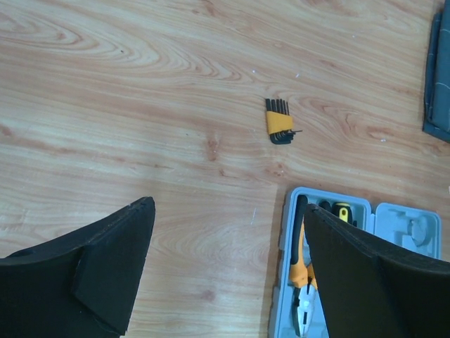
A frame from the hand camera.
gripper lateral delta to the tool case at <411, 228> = Right 26.4 cm.
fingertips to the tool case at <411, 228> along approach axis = 11.5 cm.
